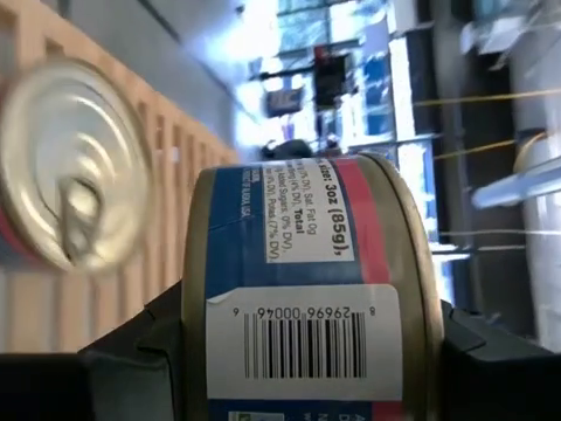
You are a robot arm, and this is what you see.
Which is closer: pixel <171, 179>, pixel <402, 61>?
pixel <171, 179>

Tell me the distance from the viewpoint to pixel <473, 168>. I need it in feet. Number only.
13.6

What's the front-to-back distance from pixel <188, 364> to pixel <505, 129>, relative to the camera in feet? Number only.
13.0

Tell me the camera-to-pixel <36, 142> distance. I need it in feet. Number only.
0.4

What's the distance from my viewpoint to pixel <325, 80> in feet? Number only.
13.2

